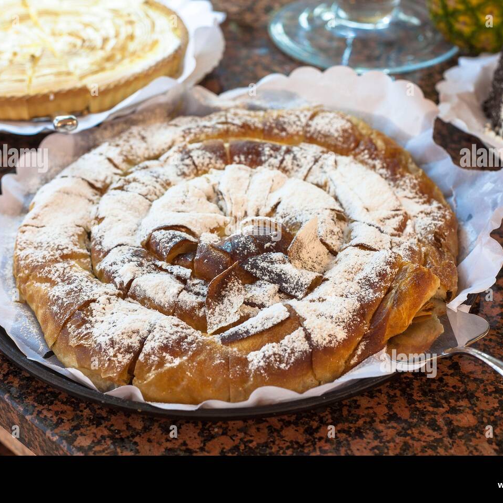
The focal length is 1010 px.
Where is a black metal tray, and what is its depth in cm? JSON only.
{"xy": [111, 400], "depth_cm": 56.5}
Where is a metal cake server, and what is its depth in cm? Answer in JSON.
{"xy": [501, 368], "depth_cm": 57.1}
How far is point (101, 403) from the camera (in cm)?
56.6
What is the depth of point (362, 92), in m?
0.783
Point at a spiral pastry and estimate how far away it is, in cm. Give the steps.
Pixel: (236, 254)
Edges: (17, 275), (455, 230)
Size in pixels = √((455 - 17)² + (275 - 230)²) = 440 px
Actual size ≈ 27.4 cm
Distance = focal length × actual size / size in pixels = 1010 × 27.4 / 440 = 62.9 cm
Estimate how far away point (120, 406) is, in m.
0.563
